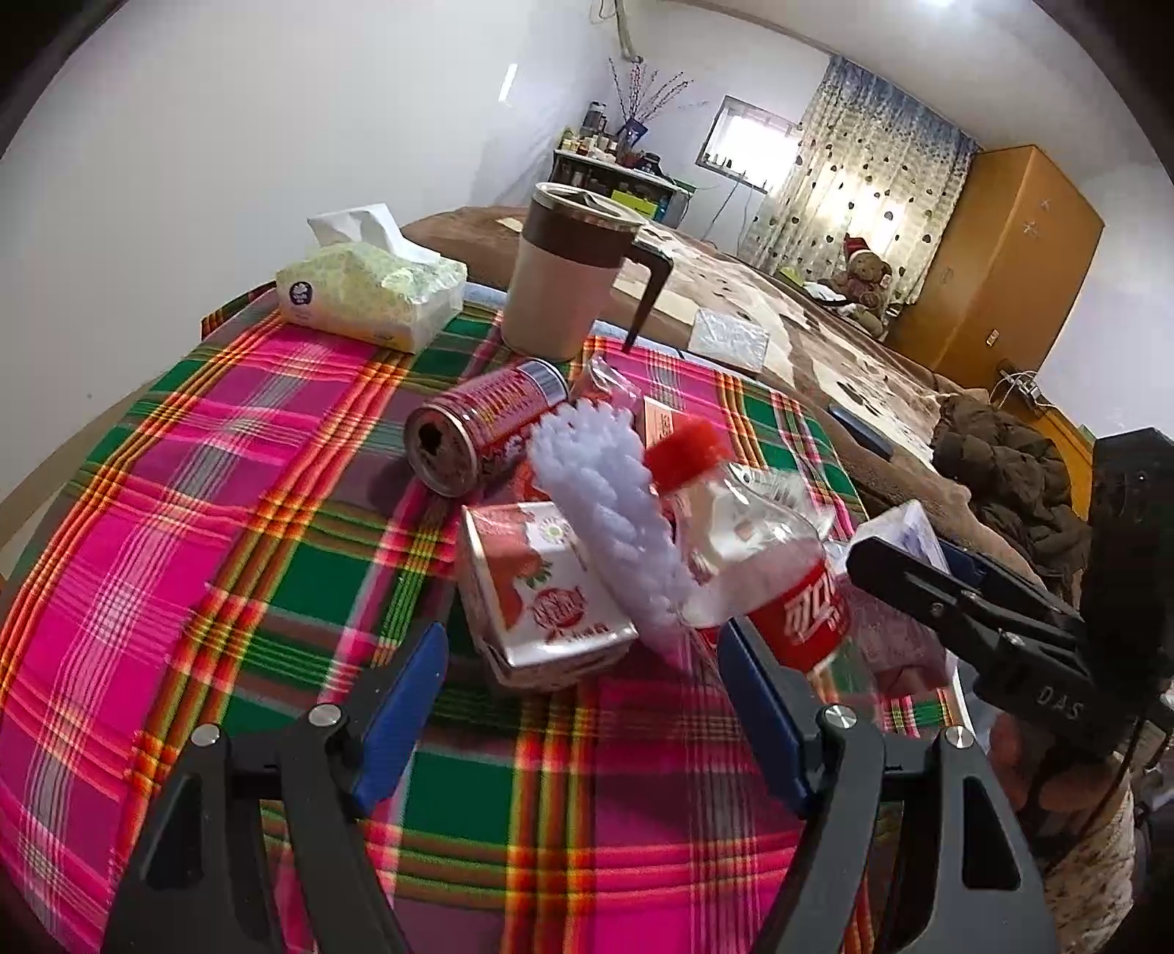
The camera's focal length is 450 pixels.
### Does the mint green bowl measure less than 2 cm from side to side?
Not in frame.

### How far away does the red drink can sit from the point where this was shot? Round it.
19 cm.

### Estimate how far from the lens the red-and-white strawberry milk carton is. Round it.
16 cm.

